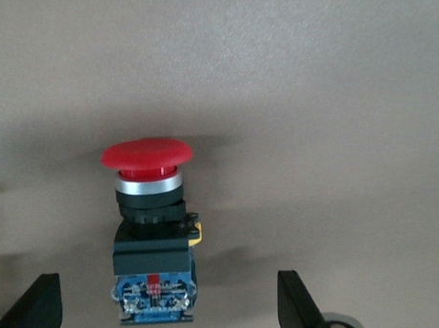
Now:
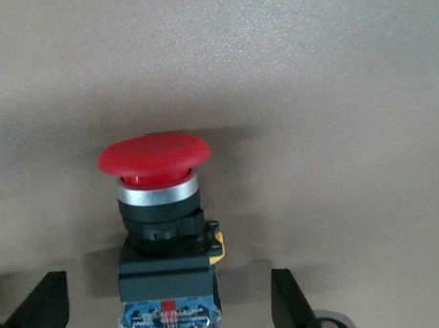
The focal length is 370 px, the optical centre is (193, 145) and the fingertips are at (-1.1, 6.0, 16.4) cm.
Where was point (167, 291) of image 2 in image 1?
[153, 267]
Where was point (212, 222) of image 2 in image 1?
[193, 214]
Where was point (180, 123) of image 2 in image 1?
[169, 130]
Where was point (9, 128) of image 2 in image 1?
[26, 129]
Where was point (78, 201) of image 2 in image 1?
[81, 191]
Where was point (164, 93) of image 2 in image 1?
[157, 105]
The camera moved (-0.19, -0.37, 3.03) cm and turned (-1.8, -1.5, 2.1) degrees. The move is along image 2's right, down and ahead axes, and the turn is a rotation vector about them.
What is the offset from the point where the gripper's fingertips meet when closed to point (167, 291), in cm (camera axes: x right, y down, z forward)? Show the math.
In image 1: (153, 267)
Lens distortion: small
Without the rotation = (153, 267) rotated by (1.8, 1.5, -2.1) degrees = (167, 255)
Disparity in y = 255 - 291 = -36 px
Pixels from centre = 255 - 145 = 110 px
Depth = (focal length * move down - pixels from centre * move ahead) / disparity = (370 * (-0.37) - 110 * 3.03) / (-36) = (-136.9 - 333.3) / (-36) = -470.2 / (-36) = 13.1 cm
Right of the camera = (x - centre x) * depth / focal length = (167 - 193) * 13.1 / 370 = -0.9 cm
Down from the camera = (y - centre y) * depth / focal length = (291 - 145) * 13.1 / 370 = 5.2 cm
Offset = (right, down, depth) - fingertips = (-0.9, 5.2, 13.1) - (-1.1, 6.0, 16.4) = (0.2, -0.8, -3.3) cm
Between the fingers? maybe
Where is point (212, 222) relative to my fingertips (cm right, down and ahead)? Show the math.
In image 1: (193, 214)
Lens distortion: small
Without the rotation = (193, 214) rotated by (1.8, 1.5, -2.1) degrees = (205, 202)
Disparity in y = 202 - 222 = -20 px
Pixels from centre = 202 - 145 = 57 px
Depth = (focal length * move down - pixels from centre * move ahead) / disparity = (370 * (-0.37) - 57 * 3.03) / (-20) = (-136.9 - 172.71) / (-20) = -309.61 / (-20) = 15.5 cm
Right of the camera = (x - centre x) * depth / focal length = (212 - 193) * 15.5 / 370 = 0.8 cm
Down from the camera = (y - centre y) * depth / focal length = (222 - 145) * 15.5 / 370 = 3.2 cm
Offset = (right, down, depth) - fingertips = (0.8, 3.2, 15.5) - (-1.1, 6.0, 16.4) = (1.9, -2.8, -0.9) cm
Between the fingers? no
